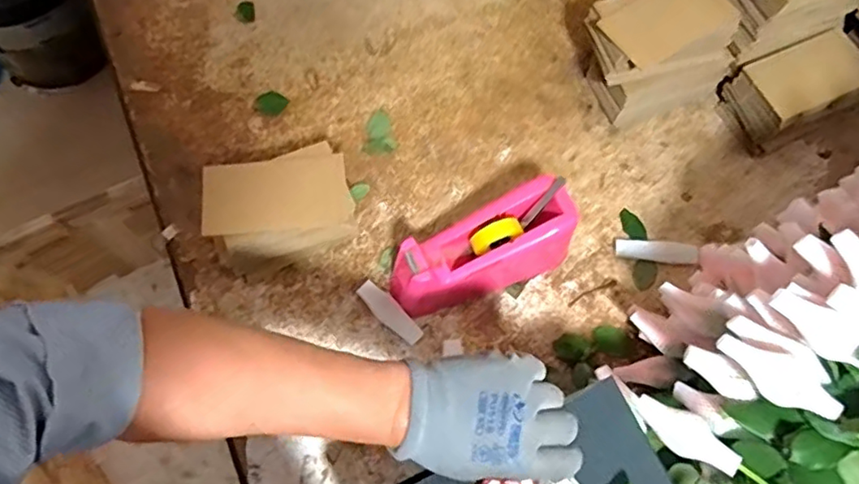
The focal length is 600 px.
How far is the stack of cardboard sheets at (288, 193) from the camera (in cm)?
65.9
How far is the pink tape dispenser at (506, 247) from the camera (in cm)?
65.0
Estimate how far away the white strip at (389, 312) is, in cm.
67.0
